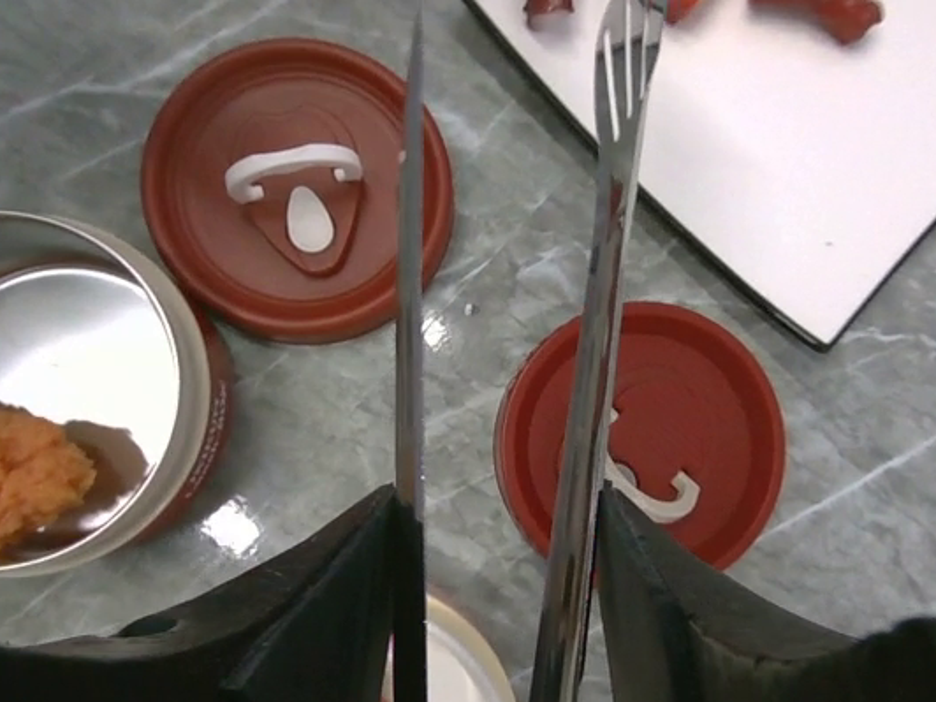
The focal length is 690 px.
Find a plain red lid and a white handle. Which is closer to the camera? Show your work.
Plain red lid: at (275, 95), depth ≈ 26.1 cm
White handle: at (259, 166), depth ≈ 22.5 cm
Compare the depths: 22.5 < 26.1
Closer to the camera: white handle
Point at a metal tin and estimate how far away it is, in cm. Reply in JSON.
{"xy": [69, 329], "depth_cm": 25.0}
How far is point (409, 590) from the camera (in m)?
0.132
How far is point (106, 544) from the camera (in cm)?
21.8
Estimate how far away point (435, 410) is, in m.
0.278
